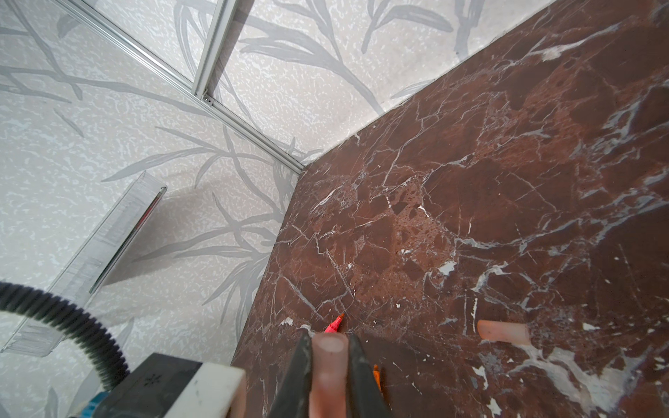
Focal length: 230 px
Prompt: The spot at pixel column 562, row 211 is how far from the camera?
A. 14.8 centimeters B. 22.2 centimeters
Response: B

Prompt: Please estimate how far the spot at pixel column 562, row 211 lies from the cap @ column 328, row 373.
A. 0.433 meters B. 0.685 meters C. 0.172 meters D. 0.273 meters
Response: D

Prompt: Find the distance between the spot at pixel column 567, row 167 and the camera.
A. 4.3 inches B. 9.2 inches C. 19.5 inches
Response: B

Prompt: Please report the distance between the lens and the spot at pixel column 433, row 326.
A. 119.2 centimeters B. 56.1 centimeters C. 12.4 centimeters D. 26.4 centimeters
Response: D

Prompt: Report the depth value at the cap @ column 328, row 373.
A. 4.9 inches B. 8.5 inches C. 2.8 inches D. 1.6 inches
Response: C

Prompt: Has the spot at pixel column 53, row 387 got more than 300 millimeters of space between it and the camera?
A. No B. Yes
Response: B

